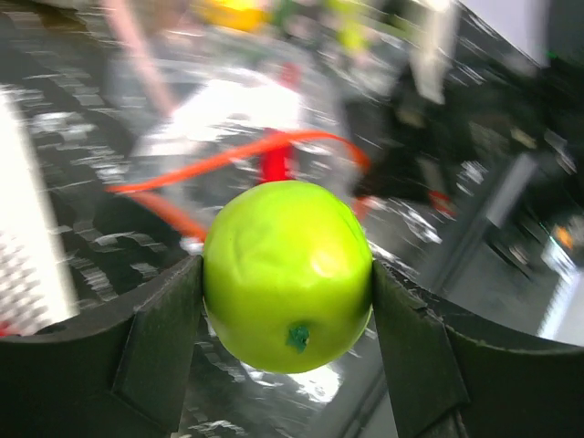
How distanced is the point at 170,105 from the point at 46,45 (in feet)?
0.491

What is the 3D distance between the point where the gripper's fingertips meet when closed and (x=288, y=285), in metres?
0.026

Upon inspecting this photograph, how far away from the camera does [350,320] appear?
0.435ft

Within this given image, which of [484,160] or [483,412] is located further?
[484,160]

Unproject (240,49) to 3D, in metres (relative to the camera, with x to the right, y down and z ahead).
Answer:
(-0.059, -0.193, 0.396)

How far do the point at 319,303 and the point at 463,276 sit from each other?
0.340 metres

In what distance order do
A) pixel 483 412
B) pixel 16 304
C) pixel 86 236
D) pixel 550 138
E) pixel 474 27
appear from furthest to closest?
1. pixel 474 27
2. pixel 86 236
3. pixel 16 304
4. pixel 550 138
5. pixel 483 412

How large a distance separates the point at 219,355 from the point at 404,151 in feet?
0.774

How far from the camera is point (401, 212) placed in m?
0.416

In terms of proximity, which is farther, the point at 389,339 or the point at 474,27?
the point at 474,27

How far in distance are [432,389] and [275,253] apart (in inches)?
2.52

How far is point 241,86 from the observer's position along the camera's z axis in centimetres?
26.9

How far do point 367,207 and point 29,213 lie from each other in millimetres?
312

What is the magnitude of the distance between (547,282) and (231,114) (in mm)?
421

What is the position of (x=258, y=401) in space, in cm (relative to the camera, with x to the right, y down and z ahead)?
(-3.1, 16.2, 31.8)

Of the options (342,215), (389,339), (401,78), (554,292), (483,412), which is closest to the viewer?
(483,412)

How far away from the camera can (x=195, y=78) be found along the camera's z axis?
37.9 centimetres

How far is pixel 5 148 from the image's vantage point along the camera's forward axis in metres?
0.251

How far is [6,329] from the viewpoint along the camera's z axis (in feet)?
0.937

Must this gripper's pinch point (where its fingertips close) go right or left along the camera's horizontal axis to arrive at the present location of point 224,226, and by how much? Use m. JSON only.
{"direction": "left", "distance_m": 0.025}

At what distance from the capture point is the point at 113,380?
0.244 ft

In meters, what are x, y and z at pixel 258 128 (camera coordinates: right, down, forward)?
(-0.027, -0.072, 0.273)

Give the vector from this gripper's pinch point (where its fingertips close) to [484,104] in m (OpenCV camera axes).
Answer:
(0.115, -0.090, 0.061)

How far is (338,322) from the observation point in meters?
0.129

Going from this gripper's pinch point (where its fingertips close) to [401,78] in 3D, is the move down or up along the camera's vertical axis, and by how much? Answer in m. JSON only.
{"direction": "up", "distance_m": 0.111}

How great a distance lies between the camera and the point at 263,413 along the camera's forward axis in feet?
1.036
